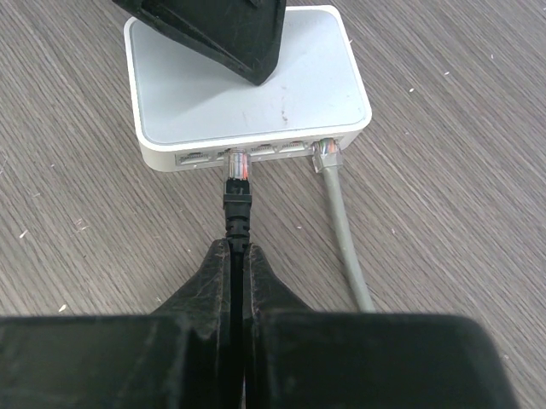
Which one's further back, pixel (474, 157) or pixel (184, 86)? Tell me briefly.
Pixel (474, 157), I'd say.
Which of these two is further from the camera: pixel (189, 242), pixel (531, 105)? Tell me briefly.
Pixel (531, 105).
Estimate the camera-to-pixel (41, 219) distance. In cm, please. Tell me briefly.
14.5 centimetres, roughly.
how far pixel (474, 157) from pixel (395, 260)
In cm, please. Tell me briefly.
That's roughly 7.6 centimetres.
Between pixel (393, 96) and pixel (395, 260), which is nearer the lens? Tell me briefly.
Pixel (395, 260), it seems.
